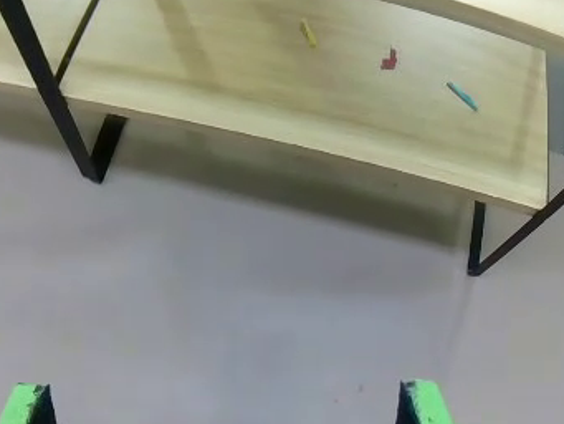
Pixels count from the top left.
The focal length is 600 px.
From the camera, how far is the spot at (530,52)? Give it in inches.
19.6
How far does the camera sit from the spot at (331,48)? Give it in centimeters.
47.8
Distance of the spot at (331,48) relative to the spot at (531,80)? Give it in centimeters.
17.9
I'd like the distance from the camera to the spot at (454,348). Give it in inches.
21.9
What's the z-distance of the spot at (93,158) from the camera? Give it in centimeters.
59.6
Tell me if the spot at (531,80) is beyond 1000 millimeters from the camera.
no
